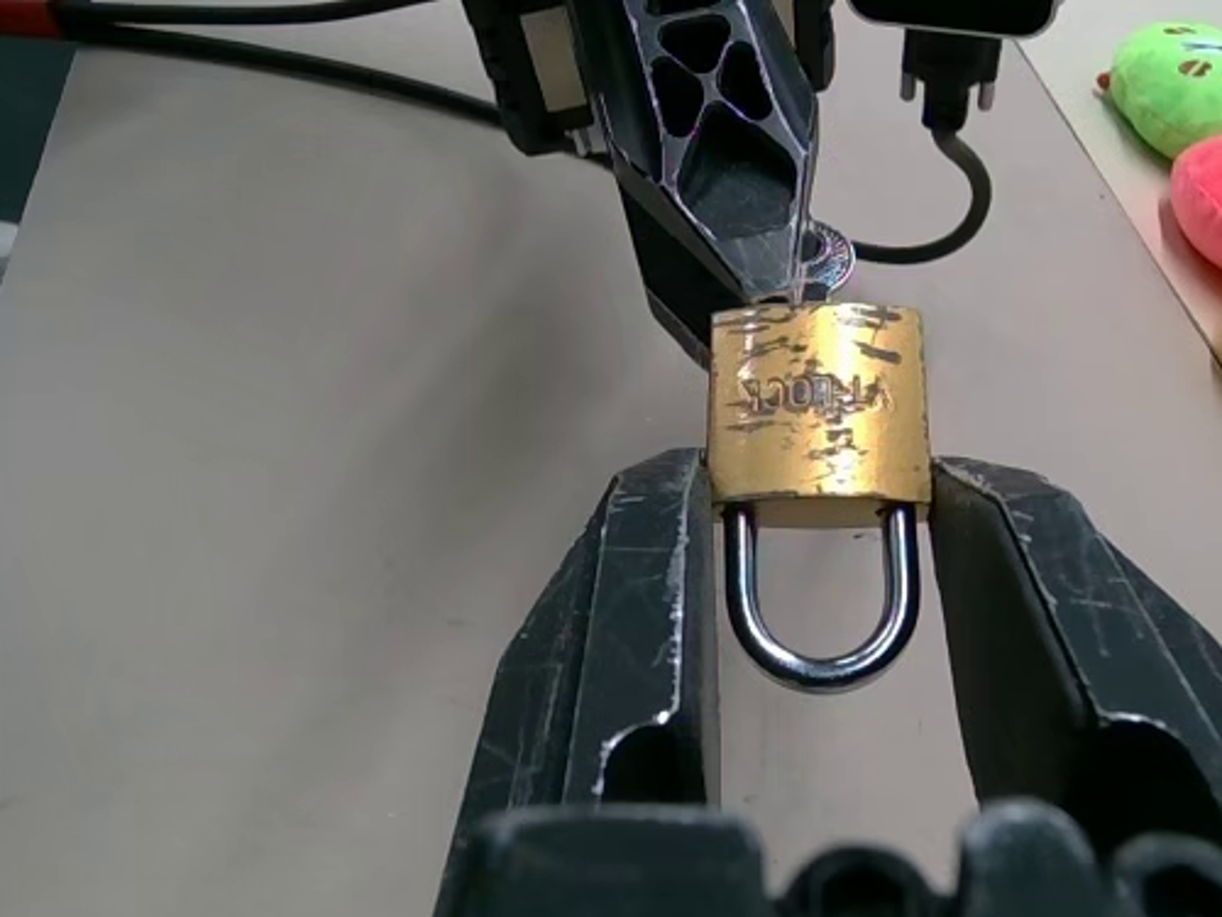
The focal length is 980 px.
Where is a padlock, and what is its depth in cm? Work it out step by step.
Pixel: (817, 438)
Opposite edges: (819, 304), (819, 690)
Apparent size = 690 - 304 = 386 px
Actual size ≈ 4.3 cm
Distance = focal length · actual size / apparent size = 980 · 4.3 / 386 = 10.9 cm
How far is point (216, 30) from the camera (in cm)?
28.9
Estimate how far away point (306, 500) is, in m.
0.21
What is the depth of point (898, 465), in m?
0.11
